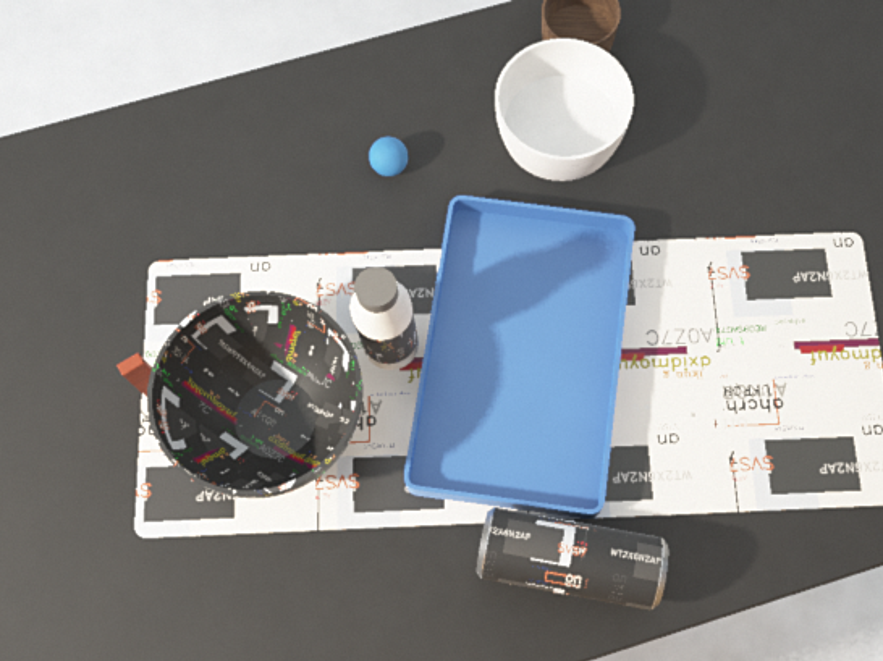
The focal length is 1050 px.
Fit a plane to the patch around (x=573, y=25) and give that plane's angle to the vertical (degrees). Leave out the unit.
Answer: 90
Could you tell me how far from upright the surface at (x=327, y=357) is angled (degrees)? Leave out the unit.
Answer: 33
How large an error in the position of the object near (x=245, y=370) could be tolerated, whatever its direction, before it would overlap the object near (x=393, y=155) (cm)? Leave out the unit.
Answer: 15
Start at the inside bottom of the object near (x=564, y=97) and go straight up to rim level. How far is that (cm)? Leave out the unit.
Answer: 4
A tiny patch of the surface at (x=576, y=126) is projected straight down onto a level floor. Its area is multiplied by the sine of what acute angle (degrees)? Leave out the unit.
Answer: 90
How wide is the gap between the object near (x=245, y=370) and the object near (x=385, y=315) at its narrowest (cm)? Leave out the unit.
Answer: 1
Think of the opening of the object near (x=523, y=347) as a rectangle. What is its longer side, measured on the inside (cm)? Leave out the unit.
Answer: 24
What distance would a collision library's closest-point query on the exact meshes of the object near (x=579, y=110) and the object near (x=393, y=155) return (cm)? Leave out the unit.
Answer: 8
